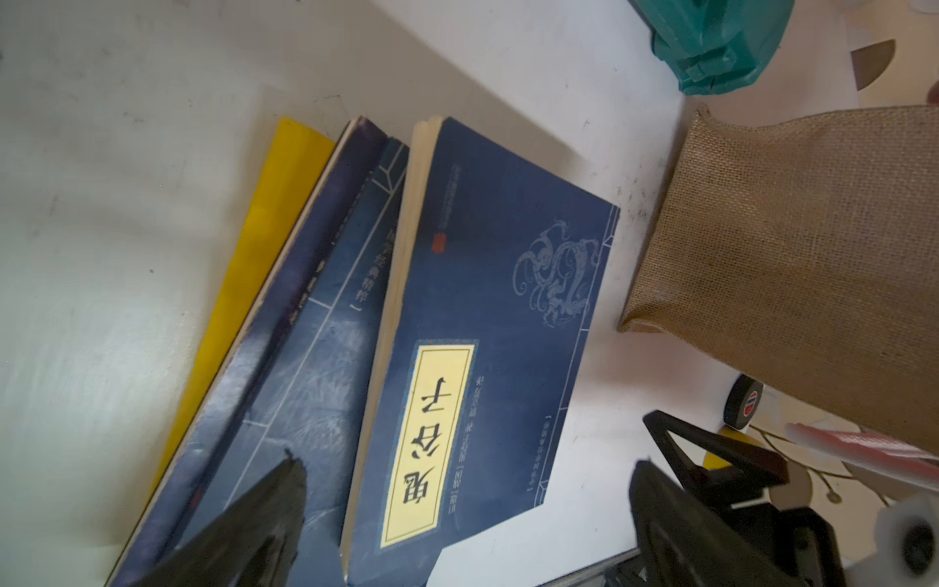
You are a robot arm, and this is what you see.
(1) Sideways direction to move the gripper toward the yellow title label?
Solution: left
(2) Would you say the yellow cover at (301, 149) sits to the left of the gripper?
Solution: Yes
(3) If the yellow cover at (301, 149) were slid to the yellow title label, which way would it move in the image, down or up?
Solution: down
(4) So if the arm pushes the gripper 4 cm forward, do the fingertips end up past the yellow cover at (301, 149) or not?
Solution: No
